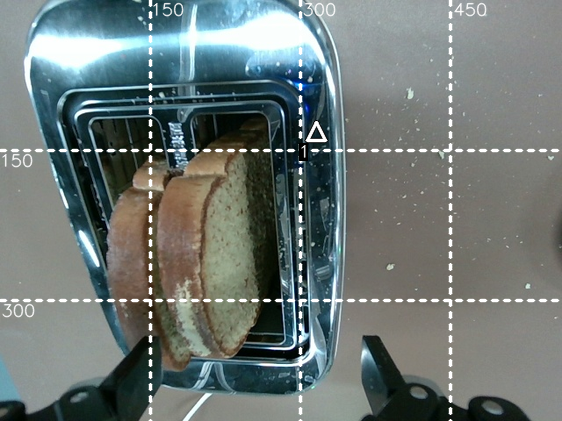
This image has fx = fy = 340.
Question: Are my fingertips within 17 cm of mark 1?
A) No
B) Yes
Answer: B

